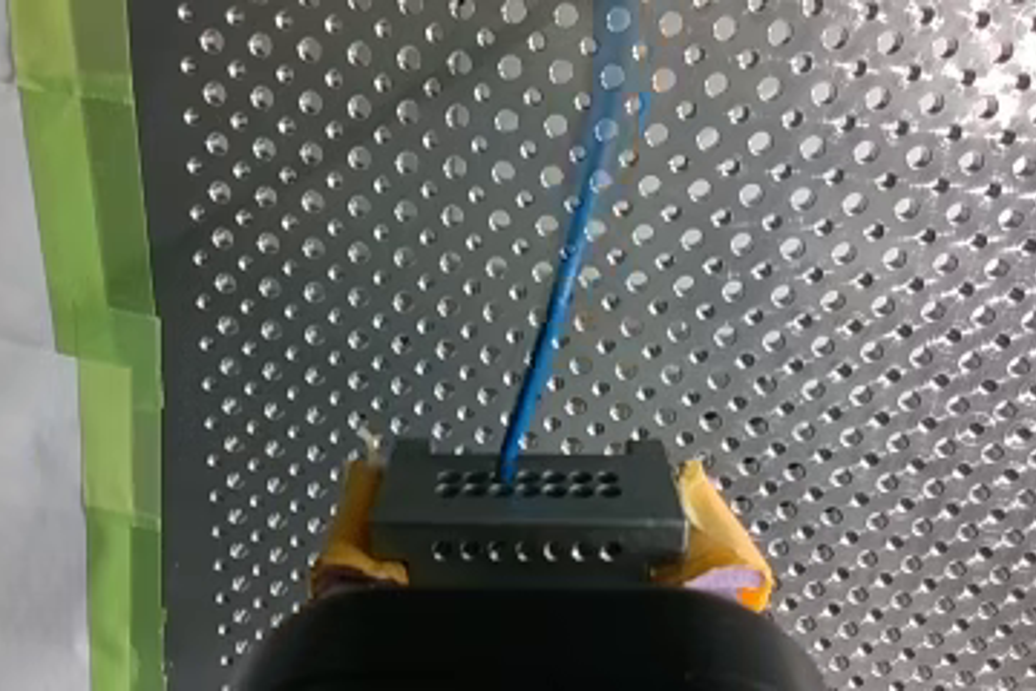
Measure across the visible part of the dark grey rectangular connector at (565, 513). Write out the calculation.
True size ≈ 4.2 cm
Endpoints: (372, 513), (683, 513)
Size in the image = 683 − 372 = 311 px
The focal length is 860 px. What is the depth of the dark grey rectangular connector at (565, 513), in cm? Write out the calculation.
Depth = focal length × true size / size in the image = 860 × 4.2 / 311 = 11.6 cm
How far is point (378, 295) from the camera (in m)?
0.379
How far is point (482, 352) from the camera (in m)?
0.385
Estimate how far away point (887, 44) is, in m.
0.322
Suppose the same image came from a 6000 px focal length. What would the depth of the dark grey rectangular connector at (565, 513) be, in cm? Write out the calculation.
Depth = focal length × true size / size in the image = 6000 × 4.2 / 311 = 81.0 cm
